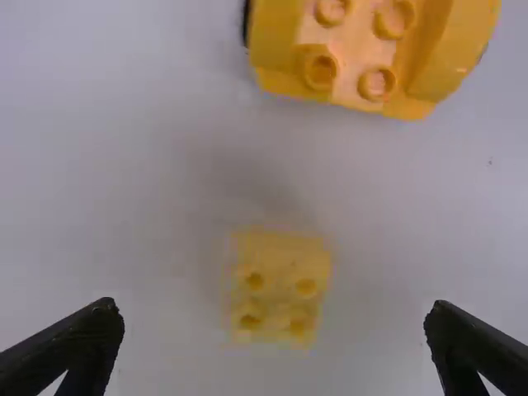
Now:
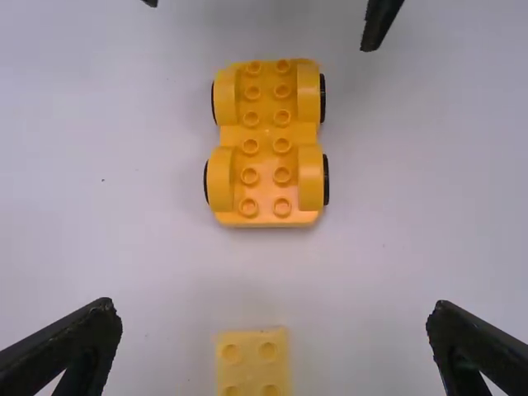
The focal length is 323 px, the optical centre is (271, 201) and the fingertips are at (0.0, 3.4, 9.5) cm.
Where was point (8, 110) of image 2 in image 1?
out of view
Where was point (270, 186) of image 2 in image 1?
[365, 34]
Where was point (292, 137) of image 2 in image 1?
out of view
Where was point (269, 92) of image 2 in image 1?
out of view
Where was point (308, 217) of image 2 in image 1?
[414, 110]
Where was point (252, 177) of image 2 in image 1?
[338, 9]
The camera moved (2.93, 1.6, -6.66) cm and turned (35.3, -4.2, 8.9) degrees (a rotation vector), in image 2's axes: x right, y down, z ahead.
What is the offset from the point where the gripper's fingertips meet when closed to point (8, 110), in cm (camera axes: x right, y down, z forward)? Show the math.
In image 1: out of view, so can't triangulate
Estimated depth: about 21.4 cm
Right of the camera: about -17.6 cm
Down from the camera: about -6.1 cm
From the fingertips = (right, down, depth) - fingertips = (-17.6, -6.1, 21.4) - (0.0, 3.4, 9.5) = (-17.6, -9.5, 11.9) cm
Between the fingers? no
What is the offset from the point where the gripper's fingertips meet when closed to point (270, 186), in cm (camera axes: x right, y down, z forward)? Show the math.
In image 1: (365, 34)
Lens distortion: small
Corrected for the turn = (365, 34) rotated by (-35.3, 4.2, -8.9) degrees = (370, 232)
Parallax in x = 370 - 270 = 100 px
Pixels from centre = 370 - 271 = 99 px
Depth = (focal length * move right - pixels from centre * move ahead) / parallax = (323 * 2.93 - 99 * (-6.66)) / 100 = (946.39 - (-659.34)) / 100 = 1605.73 / 100 = 16.1 cm
Right of the camera = (x - centre x) * depth / focal length = (270 - 271) * 16.1 / 323 = 0.0 cm
Down from the camera = (y - centre y) * depth / focal length = (186 - 201) * 16.1 / 323 = -0.7 cm
From the fingertips = (right, down, depth) - fingertips = (0.0, -0.7, 16.1) - (0.0, 3.4, 9.5) = (0.0, -4.1, 6.6) cm
Between the fingers? no
